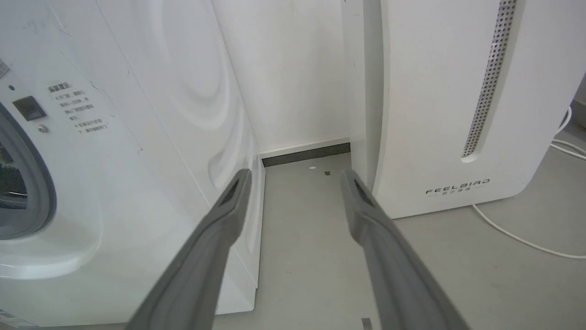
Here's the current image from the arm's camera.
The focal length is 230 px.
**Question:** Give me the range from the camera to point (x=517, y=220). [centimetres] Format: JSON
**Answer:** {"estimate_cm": 51}

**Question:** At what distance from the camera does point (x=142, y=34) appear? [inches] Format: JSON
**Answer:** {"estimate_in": 10}

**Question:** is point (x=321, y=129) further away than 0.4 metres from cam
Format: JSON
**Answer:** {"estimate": true}

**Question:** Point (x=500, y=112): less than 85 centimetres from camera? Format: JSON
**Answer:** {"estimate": true}

